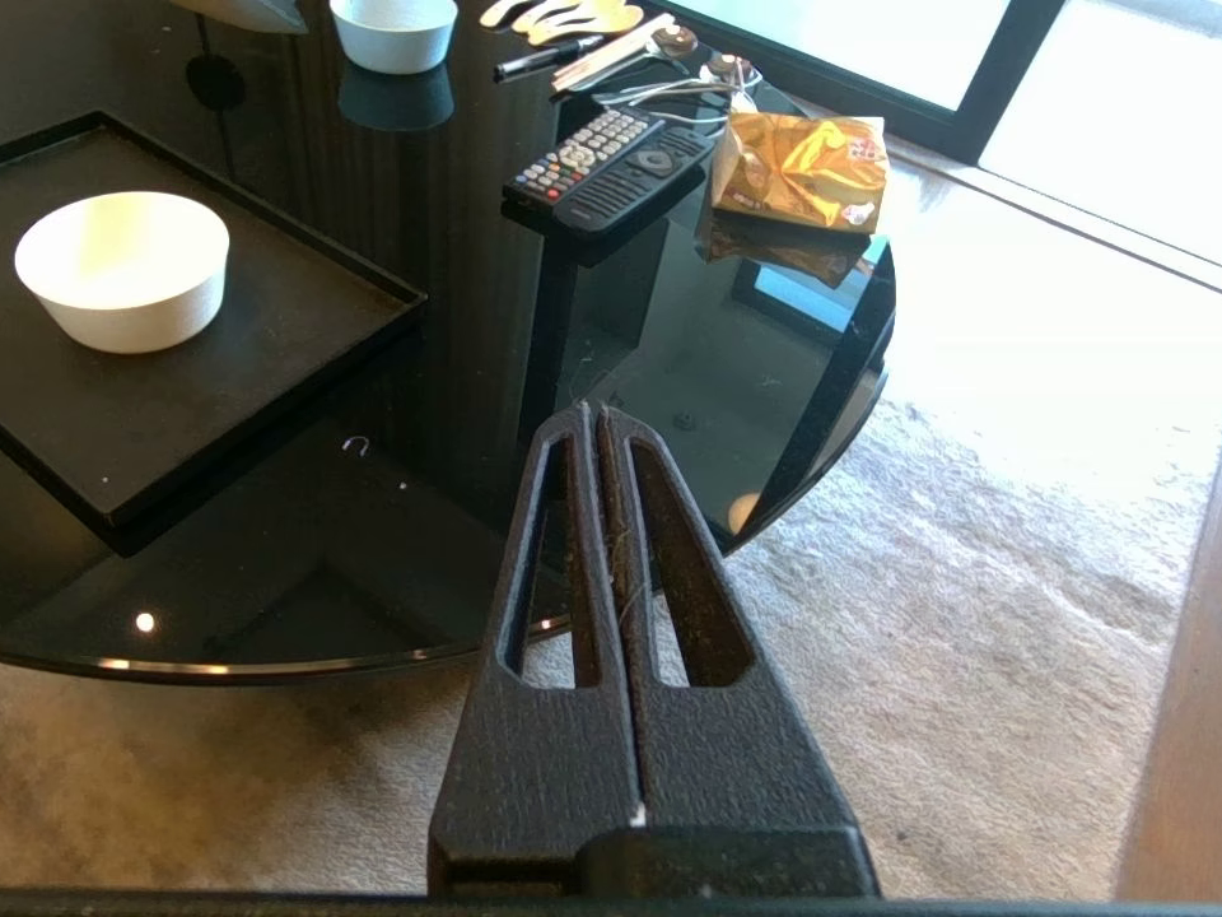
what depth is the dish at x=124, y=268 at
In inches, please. Maybe 21.8 in.
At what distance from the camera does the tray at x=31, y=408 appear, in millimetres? 476 mm from the camera.
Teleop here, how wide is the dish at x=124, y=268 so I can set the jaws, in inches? Somewhere near 4.8 in.
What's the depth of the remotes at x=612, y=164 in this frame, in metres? Close to 0.694 m.
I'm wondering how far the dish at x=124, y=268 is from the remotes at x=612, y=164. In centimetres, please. Somewhere around 39.2 cm.
